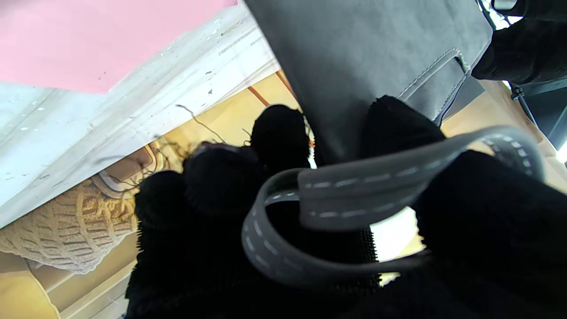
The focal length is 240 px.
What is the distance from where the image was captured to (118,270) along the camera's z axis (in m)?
0.450

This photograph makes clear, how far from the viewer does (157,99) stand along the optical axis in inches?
13.26

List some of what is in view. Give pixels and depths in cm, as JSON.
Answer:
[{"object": "pink document", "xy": [88, 40], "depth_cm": 16.9}]

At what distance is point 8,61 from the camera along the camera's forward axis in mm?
140

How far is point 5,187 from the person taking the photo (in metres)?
0.294

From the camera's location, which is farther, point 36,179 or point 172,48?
point 36,179

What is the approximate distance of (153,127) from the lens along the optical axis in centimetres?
44.5

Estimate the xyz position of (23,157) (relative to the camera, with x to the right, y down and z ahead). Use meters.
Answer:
(-0.283, -0.002, 0.260)

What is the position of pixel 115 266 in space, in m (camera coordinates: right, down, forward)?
(-0.312, 0.202, 0.450)

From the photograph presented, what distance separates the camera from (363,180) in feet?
0.203

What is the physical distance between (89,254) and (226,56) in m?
0.437

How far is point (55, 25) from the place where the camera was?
5.65 inches

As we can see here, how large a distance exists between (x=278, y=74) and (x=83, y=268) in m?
0.586

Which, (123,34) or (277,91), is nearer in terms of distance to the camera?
(123,34)

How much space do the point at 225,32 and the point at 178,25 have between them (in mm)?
73

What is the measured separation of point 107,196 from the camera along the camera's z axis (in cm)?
47.6

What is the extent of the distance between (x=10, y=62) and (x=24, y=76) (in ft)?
0.059

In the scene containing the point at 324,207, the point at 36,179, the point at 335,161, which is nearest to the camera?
the point at 324,207
